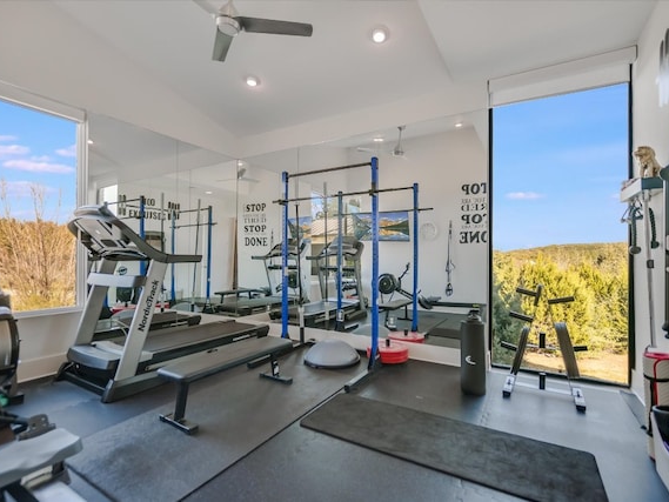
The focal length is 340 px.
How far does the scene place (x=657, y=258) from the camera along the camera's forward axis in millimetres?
2557

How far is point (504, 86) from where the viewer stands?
3751mm

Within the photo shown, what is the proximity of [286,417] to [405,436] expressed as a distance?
3.02 feet

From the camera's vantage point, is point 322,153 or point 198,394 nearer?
point 198,394

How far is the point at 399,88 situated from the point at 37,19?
3.98 meters

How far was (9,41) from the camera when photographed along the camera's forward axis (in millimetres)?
3407

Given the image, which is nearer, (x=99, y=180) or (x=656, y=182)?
(x=656, y=182)

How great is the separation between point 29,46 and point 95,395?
3566mm

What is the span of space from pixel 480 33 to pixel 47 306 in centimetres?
525

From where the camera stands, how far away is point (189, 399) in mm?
3067

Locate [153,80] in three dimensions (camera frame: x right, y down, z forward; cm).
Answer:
(-249, -234, 472)

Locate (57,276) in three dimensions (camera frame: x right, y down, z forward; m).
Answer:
(-3.12, 0.29, 3.88)

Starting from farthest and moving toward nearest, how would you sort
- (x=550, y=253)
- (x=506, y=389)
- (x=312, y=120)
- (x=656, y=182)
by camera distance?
(x=312, y=120)
(x=550, y=253)
(x=506, y=389)
(x=656, y=182)

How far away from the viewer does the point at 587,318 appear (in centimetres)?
361

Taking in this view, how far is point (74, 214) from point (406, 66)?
12.2ft

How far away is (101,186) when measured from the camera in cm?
429

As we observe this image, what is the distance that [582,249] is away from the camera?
3472 mm

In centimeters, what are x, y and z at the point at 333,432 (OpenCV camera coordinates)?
(-1, 129, 242)

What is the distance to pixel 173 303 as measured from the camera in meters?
5.87

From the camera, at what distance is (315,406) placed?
9.39 feet

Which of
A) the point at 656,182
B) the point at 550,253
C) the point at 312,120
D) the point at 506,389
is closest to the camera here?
the point at 656,182

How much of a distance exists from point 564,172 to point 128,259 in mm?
4474

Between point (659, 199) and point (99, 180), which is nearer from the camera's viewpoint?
point (659, 199)
